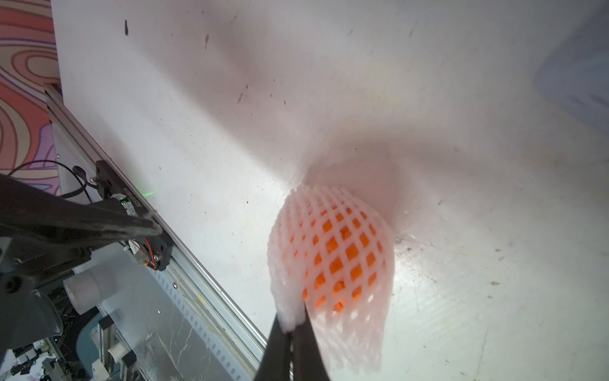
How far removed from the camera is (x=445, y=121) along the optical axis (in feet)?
0.39

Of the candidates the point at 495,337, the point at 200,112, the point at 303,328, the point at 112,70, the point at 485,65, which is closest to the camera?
the point at 303,328

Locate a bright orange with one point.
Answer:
[343,261]

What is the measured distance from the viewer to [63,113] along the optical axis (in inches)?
15.72

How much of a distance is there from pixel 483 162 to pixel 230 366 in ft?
1.26

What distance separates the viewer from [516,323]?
0.419 ft

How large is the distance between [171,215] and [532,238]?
0.35 metres

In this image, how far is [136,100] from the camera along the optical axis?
0.27m

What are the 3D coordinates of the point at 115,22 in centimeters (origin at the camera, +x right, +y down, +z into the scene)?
(-20.9, -18.2, 24.8)

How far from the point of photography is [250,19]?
6.41 inches

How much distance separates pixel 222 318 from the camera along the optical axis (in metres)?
0.30

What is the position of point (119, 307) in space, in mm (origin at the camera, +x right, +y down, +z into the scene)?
(-442, 276, 537)

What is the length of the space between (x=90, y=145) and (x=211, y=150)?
0.31m

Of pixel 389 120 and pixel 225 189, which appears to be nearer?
pixel 389 120

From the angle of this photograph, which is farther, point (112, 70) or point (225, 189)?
point (112, 70)

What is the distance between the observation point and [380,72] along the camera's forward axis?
0.13 m

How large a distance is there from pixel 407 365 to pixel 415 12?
23.0 cm

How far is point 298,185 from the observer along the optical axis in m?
0.18
